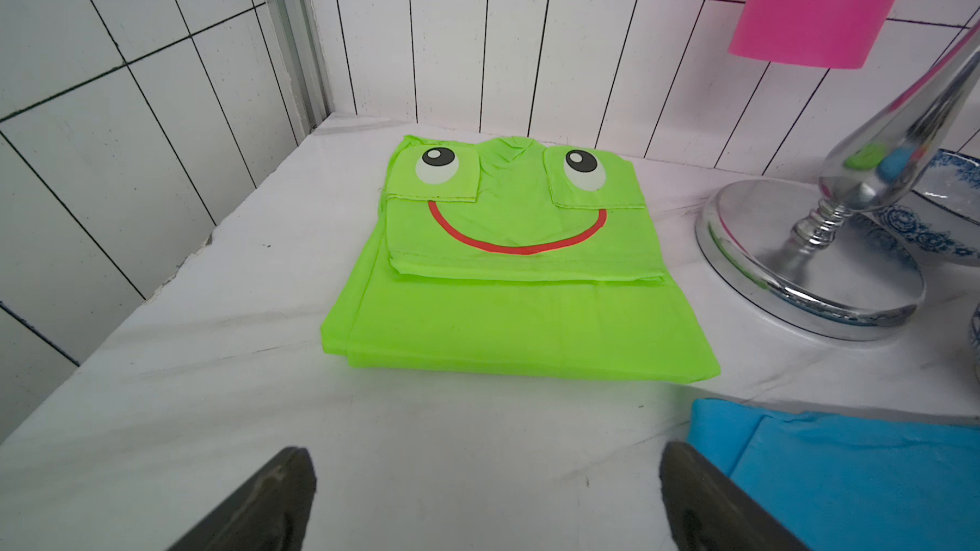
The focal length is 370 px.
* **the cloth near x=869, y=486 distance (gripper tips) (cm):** 21
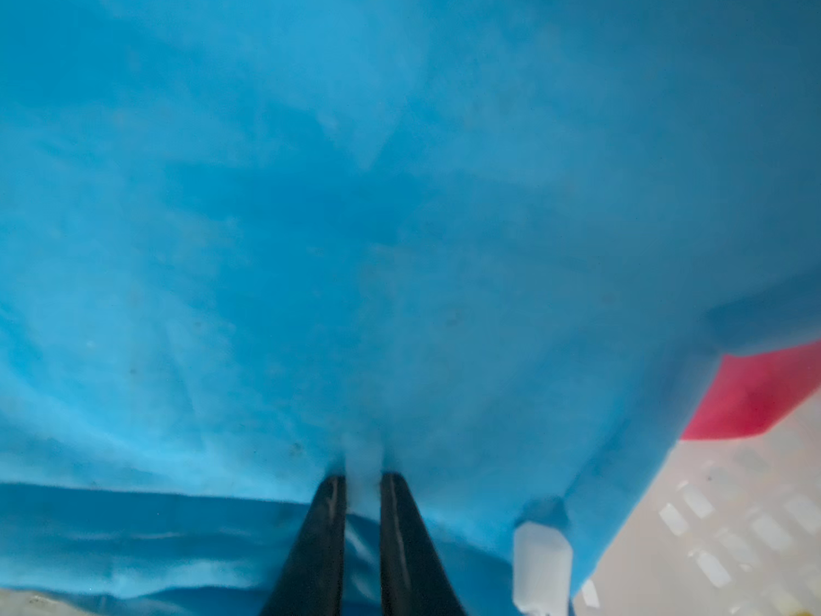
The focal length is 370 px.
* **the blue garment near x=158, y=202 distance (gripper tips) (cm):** 8
